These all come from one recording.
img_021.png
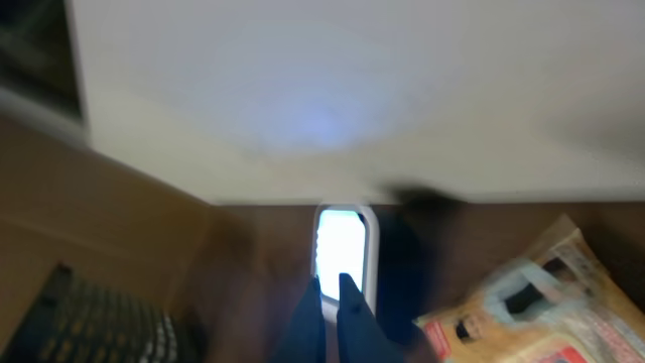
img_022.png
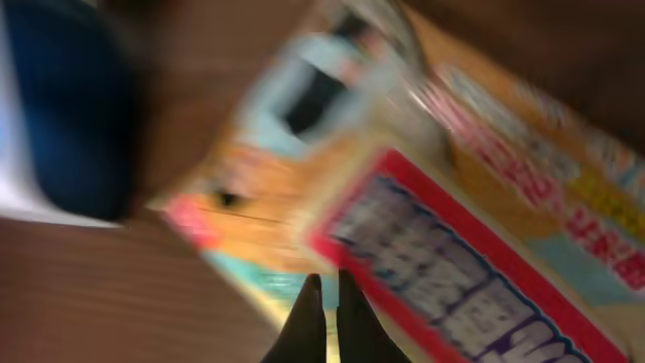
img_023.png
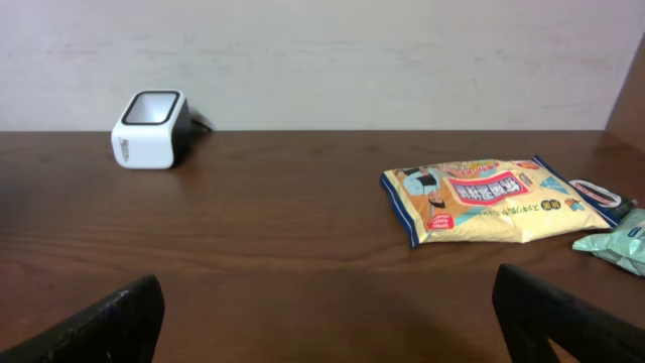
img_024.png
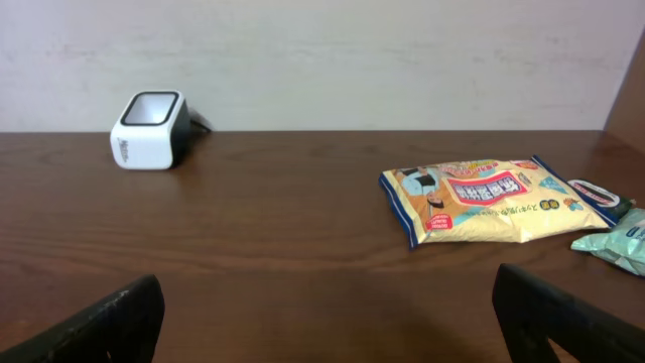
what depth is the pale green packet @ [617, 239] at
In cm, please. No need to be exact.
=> 32 centimeters
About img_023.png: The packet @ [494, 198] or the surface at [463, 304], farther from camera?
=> the packet @ [494, 198]
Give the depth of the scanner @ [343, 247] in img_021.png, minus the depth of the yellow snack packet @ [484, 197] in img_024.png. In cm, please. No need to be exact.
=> -8 centimeters
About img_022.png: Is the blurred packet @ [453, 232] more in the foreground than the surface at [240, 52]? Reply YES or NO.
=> YES
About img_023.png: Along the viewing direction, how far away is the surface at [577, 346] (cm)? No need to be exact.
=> 7 centimeters
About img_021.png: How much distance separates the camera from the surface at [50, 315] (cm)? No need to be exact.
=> 47 centimeters
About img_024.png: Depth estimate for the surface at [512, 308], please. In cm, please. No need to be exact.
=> 9 centimeters
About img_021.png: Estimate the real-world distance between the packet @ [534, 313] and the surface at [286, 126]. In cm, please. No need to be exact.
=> 24 centimeters
